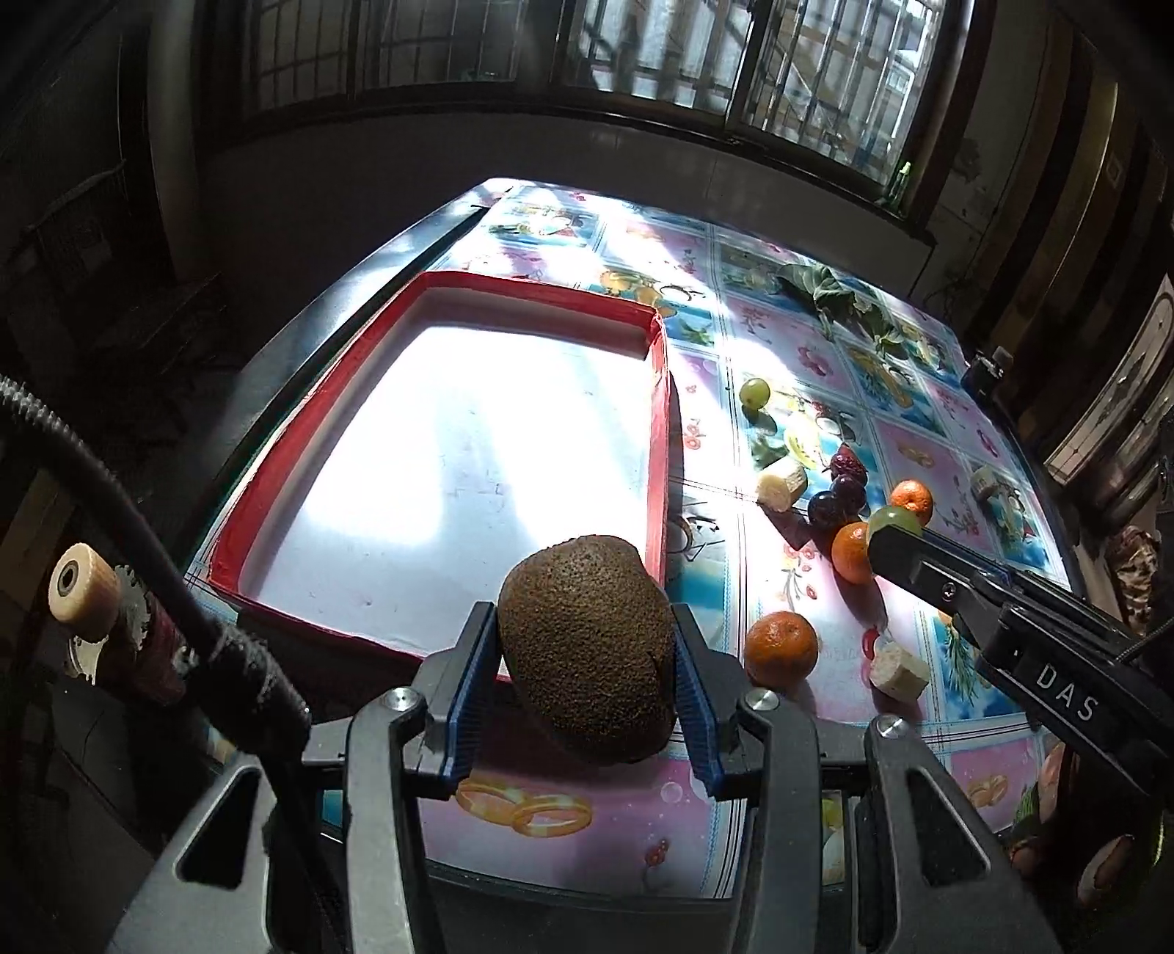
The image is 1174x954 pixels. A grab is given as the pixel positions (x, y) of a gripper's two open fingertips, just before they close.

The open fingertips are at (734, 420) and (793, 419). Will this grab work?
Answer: No

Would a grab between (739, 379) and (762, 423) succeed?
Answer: Yes

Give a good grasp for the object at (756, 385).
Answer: [[723, 398], [779, 402]]

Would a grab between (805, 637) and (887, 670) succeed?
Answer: No

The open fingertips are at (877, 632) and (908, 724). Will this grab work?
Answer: Yes

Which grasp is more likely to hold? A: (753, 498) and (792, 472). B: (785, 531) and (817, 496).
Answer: A

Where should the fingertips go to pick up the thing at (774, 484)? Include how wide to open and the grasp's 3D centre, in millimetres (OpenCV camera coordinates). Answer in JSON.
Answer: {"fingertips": [[744, 454], [801, 539]], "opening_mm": 68, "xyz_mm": [117, -1, 262]}

